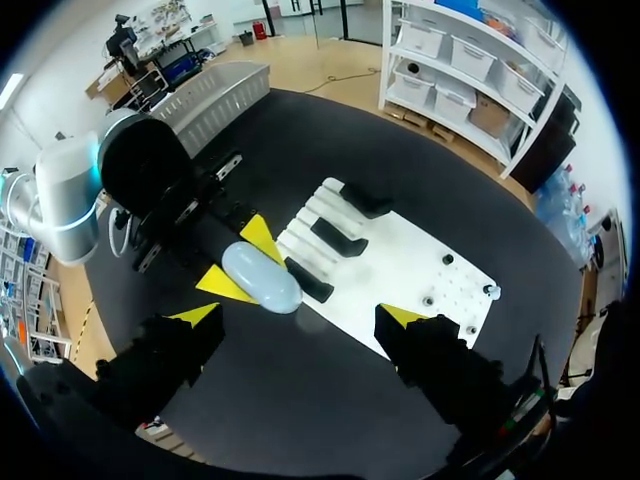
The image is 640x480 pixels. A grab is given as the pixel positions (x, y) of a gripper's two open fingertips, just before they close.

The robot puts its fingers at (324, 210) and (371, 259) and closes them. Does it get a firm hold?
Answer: No

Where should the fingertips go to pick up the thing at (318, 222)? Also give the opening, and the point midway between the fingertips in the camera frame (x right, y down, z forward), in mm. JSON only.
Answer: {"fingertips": [[327, 257], [347, 228]], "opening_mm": 42, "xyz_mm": [36, 11, 245]}

